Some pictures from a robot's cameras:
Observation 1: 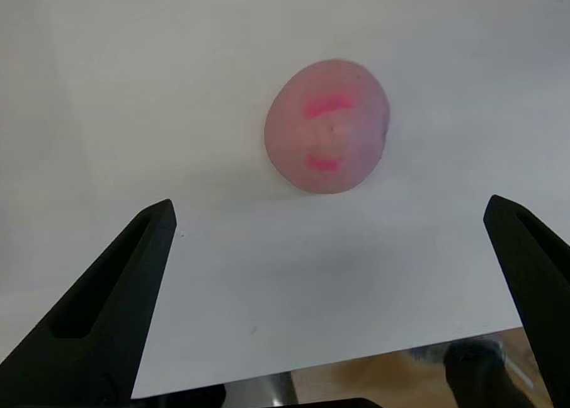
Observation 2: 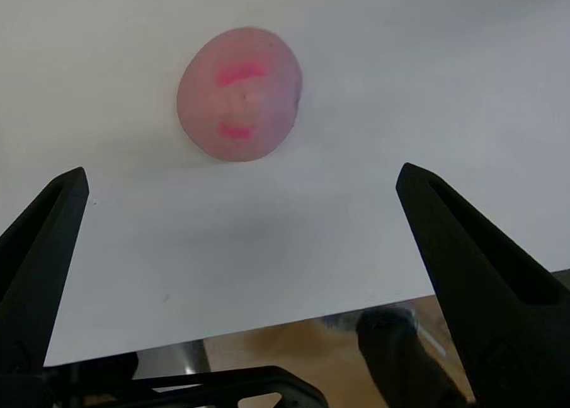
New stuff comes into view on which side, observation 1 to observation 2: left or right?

Right.

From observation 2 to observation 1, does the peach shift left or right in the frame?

Right.

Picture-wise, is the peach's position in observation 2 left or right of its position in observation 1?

Left.

